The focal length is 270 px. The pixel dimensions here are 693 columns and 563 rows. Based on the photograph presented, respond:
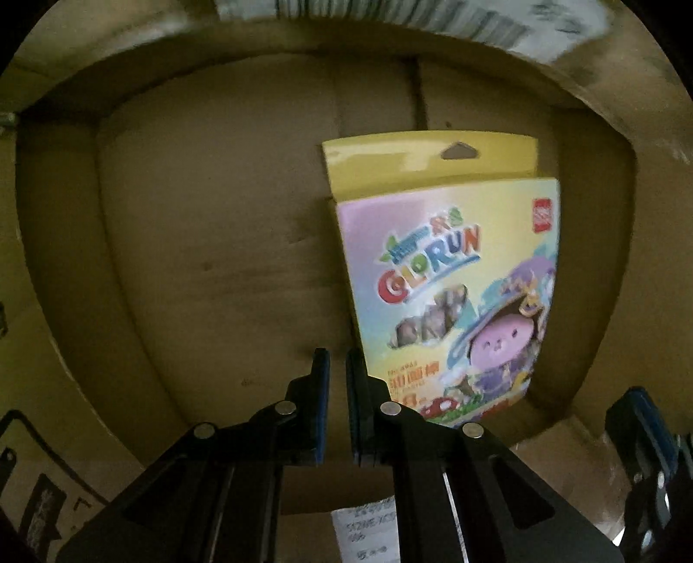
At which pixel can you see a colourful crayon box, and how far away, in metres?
(451, 277), 0.117 metres

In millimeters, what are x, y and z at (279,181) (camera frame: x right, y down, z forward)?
(-28, -45, 105)

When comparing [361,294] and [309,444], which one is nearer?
[309,444]

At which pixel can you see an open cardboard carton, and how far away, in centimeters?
[208,243], 10.9 centimeters

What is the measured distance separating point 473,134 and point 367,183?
2.41 inches

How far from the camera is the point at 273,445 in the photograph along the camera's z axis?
64 mm

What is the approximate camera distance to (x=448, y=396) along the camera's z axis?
5.74 inches

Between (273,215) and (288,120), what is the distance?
4.2 cm

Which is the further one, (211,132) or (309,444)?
(211,132)

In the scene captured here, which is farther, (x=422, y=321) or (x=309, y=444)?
(x=422, y=321)

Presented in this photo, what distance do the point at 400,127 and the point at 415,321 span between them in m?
0.090

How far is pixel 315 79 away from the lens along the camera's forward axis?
0.089 metres

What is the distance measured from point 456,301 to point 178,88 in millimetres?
170

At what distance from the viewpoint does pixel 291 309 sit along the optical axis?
0.420 ft

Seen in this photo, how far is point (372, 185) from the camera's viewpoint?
10.5 cm

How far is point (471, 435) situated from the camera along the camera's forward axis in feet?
0.209

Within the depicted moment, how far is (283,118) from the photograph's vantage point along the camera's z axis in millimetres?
94

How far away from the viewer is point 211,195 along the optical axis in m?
0.101

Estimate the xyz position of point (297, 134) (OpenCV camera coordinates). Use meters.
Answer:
(-0.020, -0.064, 0.098)
